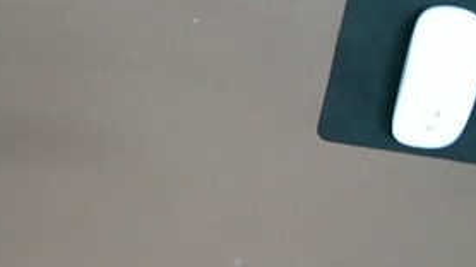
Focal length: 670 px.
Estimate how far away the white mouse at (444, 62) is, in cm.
50.9
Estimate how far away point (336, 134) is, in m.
0.539
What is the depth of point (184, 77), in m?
0.528
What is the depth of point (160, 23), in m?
0.515
